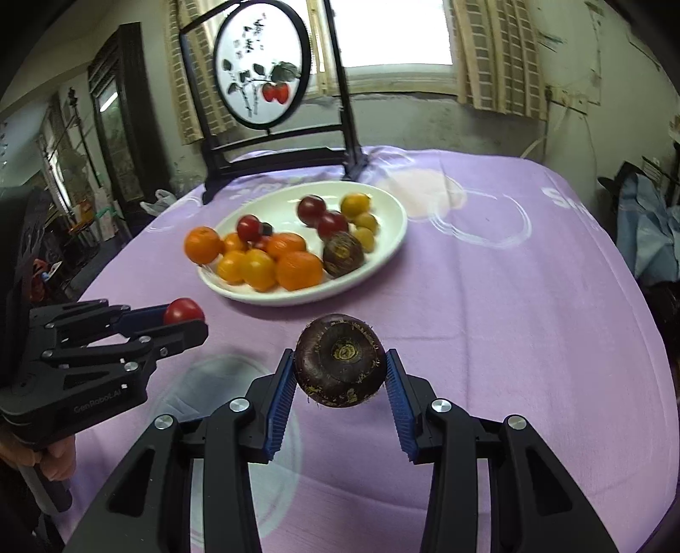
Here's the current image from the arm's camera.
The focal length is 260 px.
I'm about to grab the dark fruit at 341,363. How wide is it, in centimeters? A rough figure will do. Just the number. 4
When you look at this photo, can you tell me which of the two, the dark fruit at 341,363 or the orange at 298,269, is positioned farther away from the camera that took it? orange
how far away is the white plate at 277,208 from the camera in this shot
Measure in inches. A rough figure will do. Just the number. 15
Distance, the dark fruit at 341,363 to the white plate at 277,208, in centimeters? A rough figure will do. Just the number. 33
